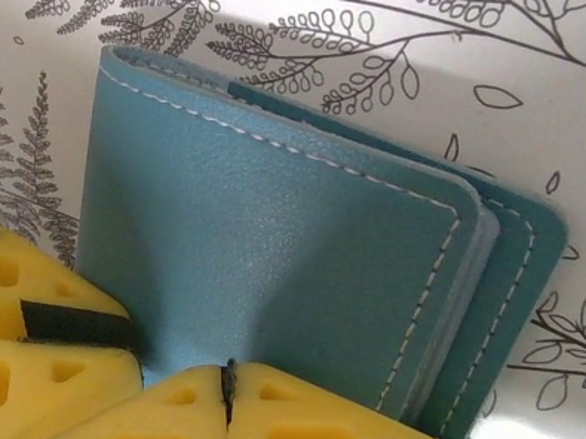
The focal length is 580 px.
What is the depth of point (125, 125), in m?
0.10
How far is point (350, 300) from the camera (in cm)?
8.6
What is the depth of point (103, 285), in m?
0.12
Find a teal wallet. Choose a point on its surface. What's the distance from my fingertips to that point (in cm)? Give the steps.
Where the fingertips would meet: pixel (226, 393), depth ≈ 9.3 cm
Teal wallet: pixel (272, 233), depth ≈ 9.0 cm
Ahead = object depth − fingertip depth = 9.0 − 9.3 = -0.3 cm
Right of the fingertips ≈ 0.7 cm
Down from the fingertips ≈ -2.6 cm
Total distance = √(ahead² + right² + down²) = √((-0.3)² + 0.7² + (-2.6)²) = 2.7 cm
